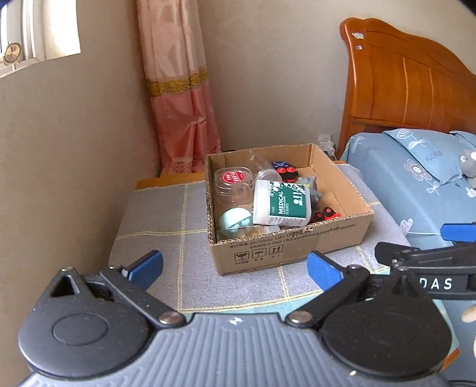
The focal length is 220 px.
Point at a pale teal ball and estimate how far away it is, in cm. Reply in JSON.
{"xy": [235, 222], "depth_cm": 35.1}
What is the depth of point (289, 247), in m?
0.301
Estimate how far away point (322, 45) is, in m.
0.854
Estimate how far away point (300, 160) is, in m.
0.503
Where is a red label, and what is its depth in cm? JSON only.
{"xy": [233, 182], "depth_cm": 40.9}
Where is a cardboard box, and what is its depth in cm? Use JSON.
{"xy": [290, 247], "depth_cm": 30.2}
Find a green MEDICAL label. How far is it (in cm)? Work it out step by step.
Pixel: (281, 204)
Opposite edges: (269, 198), (305, 201)
Size in the image = sqrt((305 - 269)^2 + (201 - 198)^2) = 36 px
True size ≈ 5.4 cm
Distance from the camera = focal length * true size / size in the image = 220 * 5.4 / 36 = 33.0 cm
